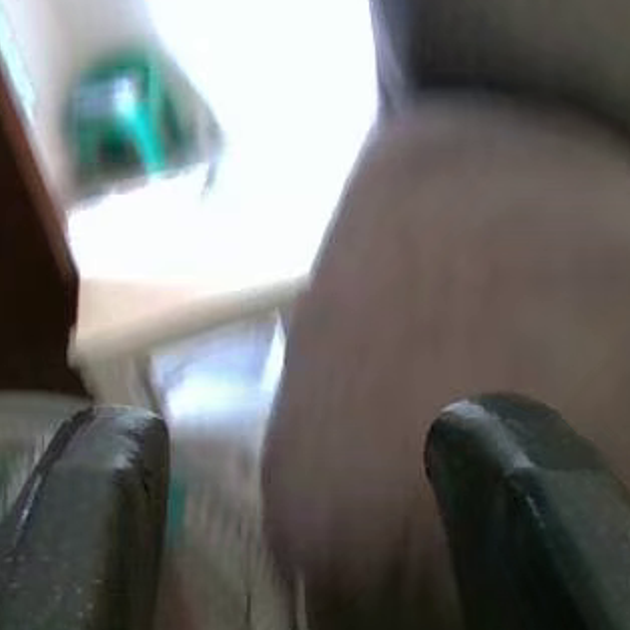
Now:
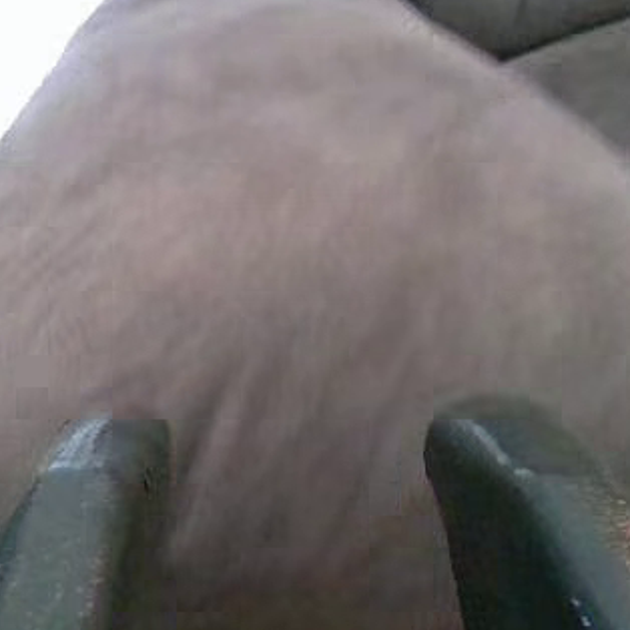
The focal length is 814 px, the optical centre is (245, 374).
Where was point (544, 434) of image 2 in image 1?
on the gripper
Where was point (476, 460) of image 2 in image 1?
on the gripper
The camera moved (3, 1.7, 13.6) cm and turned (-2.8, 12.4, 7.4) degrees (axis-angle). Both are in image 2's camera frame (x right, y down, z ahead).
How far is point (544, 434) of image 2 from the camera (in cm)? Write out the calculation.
Match in image 1: it moves with the camera, so can't triangulate
Depth: about 8.5 cm
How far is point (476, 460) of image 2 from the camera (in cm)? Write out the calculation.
Match in image 1: it moves with the camera, so can't triangulate
Depth: about 8.7 cm
